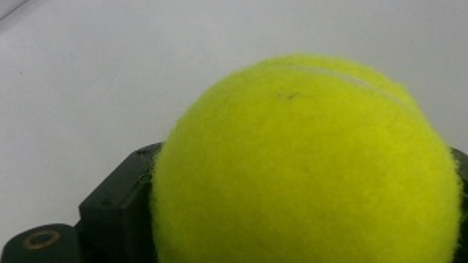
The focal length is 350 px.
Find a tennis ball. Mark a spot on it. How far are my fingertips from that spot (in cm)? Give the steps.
Where the fingertips would meet: at (294, 197), depth ≈ 11.2 cm
Tennis ball: at (306, 182), depth ≈ 6.2 cm
Forward = object depth − fingertip depth = 6.2 − 11.2 = -5.0 cm
Right of the fingertips ≈ -0.2 cm
Down from the fingertips ≈ -0.6 cm
Straight-line distance = √(forward² + right² + down²) = √((-5.0)² + (-0.2)² + (-0.6)²) = 5.0 cm
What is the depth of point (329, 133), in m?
0.06
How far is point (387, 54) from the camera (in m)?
0.16
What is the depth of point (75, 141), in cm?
17.1
